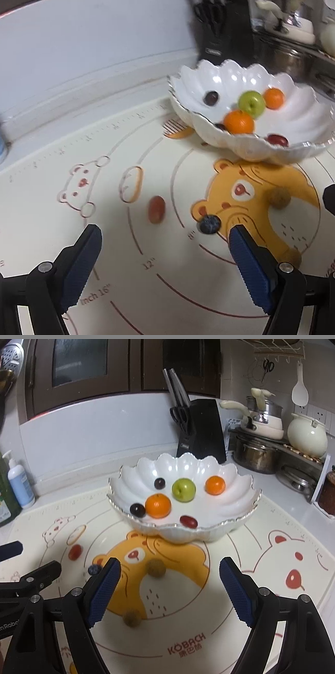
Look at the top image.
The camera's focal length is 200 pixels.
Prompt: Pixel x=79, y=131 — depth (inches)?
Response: about 12.7 in

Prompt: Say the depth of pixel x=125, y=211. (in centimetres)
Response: about 21.3 cm

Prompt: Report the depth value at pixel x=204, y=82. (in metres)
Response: about 0.362 m

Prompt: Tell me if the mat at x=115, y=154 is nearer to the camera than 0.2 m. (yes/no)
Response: no

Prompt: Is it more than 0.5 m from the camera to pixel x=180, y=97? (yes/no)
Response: no

